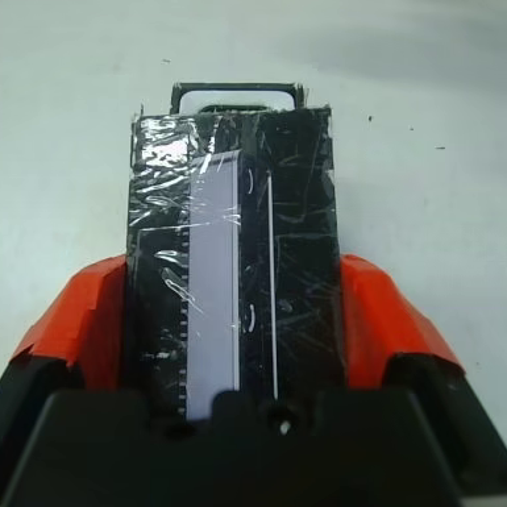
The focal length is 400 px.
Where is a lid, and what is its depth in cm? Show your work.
Position in the image: (229, 264)
Edges: (129, 269), (339, 260)
Size in the image = √((339 - 129)² + (269 - 260)²) = 210 px
Actual size ≈ 5.8 cm
Depth = focal length · actual size / size in the image = 400 · 5.8 / 210 = 11.0 cm
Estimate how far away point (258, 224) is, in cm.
11.2
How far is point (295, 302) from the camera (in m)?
0.106
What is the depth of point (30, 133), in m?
0.172
